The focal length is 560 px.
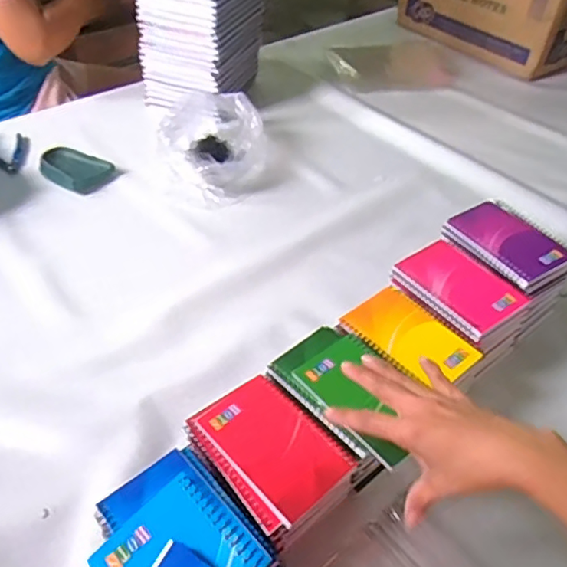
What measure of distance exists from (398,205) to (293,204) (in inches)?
6.51

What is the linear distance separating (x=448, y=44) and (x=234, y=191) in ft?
2.249

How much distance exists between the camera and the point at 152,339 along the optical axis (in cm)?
66.9

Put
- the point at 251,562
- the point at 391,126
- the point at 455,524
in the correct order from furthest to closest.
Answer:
1. the point at 391,126
2. the point at 455,524
3. the point at 251,562

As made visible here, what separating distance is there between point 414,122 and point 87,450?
0.781 m

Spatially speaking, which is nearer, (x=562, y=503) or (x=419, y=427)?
(x=562, y=503)

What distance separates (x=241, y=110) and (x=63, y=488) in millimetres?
653

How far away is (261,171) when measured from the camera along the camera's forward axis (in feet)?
3.028

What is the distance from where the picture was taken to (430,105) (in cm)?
106.0

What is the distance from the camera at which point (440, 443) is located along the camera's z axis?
1.345 feet

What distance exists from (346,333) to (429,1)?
980 millimetres

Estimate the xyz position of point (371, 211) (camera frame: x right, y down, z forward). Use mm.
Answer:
(138, -112, 872)

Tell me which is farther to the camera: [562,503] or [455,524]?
[455,524]

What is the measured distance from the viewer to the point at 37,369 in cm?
63.9

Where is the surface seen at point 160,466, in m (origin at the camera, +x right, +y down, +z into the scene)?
(-0.107, 0.159, 0.489)

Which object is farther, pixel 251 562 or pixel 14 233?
pixel 14 233

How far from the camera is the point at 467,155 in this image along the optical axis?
3.086ft

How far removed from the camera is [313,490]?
473mm

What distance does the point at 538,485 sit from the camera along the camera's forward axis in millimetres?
376

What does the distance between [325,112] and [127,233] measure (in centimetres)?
45.6

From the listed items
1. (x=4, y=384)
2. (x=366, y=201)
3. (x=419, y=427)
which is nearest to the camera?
(x=419, y=427)

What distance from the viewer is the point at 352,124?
3.359 ft

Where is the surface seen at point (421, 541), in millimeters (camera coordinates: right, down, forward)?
(125, 233, 505)
